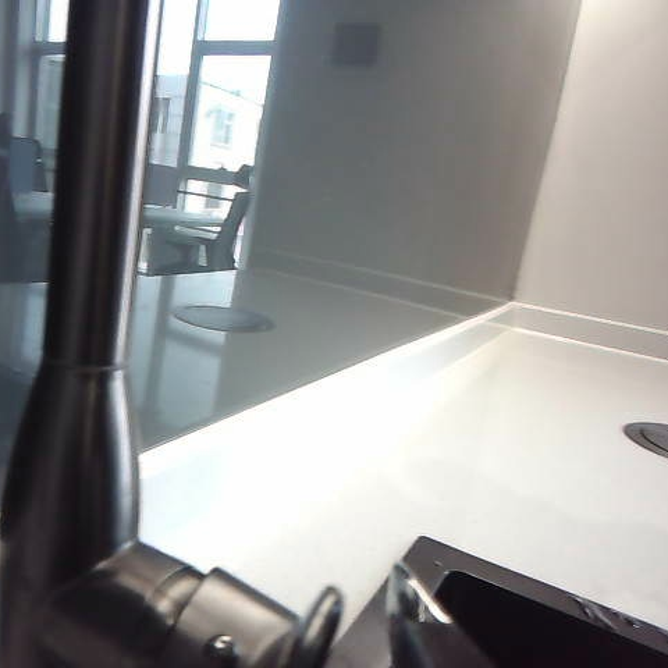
With image x growing to the right, if the target is the round dark insert @ <221, 319> and the gripper is at the faucet @ <88, 597>, is the error (target x minus gripper x) negative or positive? Answer: positive
With one ping from a sonar on the camera, would it pick up the echo off the faucet @ <88, 597> after the one off the round dark insert @ <221, 319>? Answer: no
Which side should I shove the faucet @ <88, 597> from, left or right, so it slides out of the frame across the more distant side edge? Answer: left
From the viewpoint of someone looking back toward the camera, is the round dark insert @ <221, 319> on their left or right? Answer: right
If a depth map placed the faucet @ <88, 597> at the distance where the round dark insert @ <221, 319> really is, would the mapped distance for the faucet @ <88, 597> be too low or too high? Answer: too high
Scanning the photo bottom row first and moving up, which gets encountered later, the round dark insert @ <221, 319> or the faucet @ <88, 597>? Answer: the round dark insert
